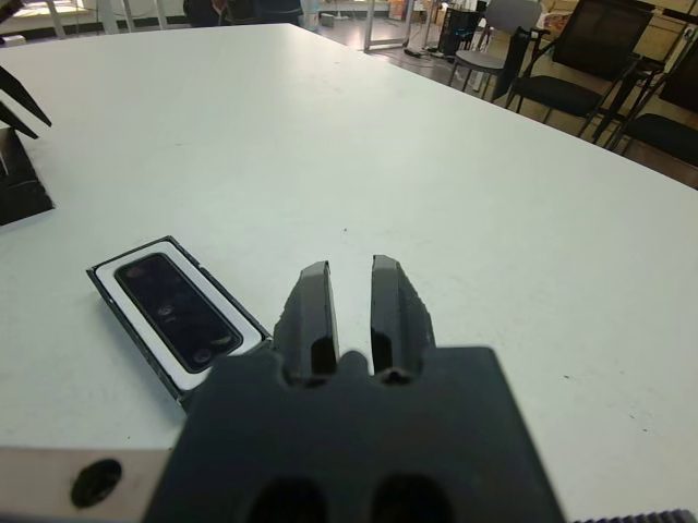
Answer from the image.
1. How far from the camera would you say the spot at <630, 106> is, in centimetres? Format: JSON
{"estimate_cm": 229.0}
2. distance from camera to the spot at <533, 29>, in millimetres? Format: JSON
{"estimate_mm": 2310}
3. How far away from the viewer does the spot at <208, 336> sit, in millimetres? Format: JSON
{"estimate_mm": 168}
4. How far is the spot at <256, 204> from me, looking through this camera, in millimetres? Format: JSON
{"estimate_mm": 286}
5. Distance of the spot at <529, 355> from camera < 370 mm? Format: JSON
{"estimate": true}
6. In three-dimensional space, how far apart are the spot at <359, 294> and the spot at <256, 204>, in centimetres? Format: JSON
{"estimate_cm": 13.3}
